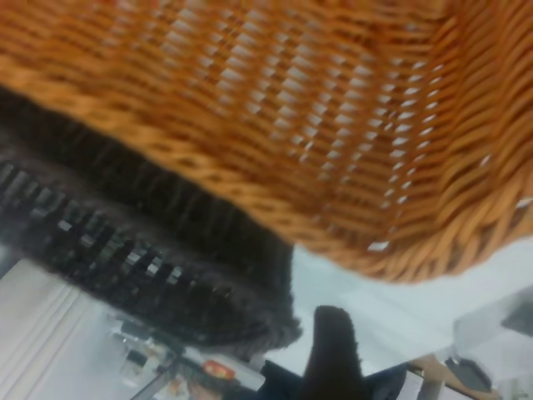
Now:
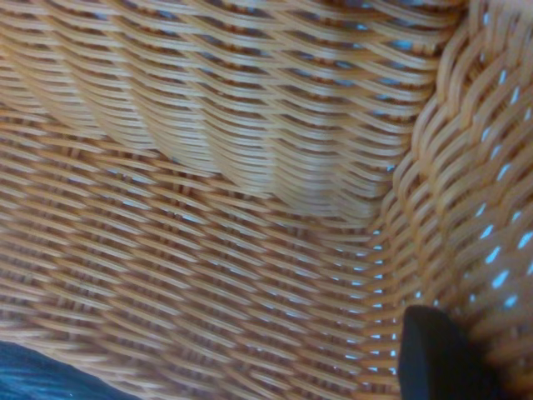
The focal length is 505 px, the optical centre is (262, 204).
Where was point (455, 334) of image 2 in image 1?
on the gripper
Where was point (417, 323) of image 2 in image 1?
on the gripper
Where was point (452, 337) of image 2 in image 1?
on the gripper
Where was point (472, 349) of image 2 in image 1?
on the gripper
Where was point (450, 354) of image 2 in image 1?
on the gripper
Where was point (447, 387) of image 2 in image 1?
on the gripper
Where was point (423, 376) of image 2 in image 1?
on the gripper
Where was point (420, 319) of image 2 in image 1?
on the gripper
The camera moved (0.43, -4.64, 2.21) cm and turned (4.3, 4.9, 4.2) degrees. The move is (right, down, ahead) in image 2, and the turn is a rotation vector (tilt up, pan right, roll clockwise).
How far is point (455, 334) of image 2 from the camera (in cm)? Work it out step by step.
Match in image 1: it moves with the camera, so can't triangulate
Depth by eye: about 10.5 cm
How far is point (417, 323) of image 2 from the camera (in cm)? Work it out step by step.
Match in image 1: it moves with the camera, so can't triangulate
Depth by eye: about 11.2 cm
